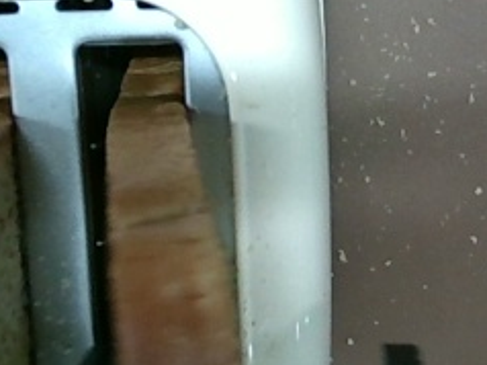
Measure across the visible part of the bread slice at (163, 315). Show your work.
Physical size ~ 1.9 cm
Edge pixels: (112, 320), (236, 309)
Apparent size = sqrt((236 - 112)**2 + (320 - 309)**2) = 124 px
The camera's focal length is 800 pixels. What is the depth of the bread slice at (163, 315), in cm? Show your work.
Depth = focal length * physical size / apparent size = 800 * 1.9 / 124 = 12.3 cm
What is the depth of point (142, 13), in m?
0.184
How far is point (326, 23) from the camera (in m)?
0.343
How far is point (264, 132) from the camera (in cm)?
18.5
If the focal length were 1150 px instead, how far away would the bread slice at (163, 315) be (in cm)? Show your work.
Depth = focal length * physical size / apparent size = 1150 * 1.9 / 124 = 17.6 cm
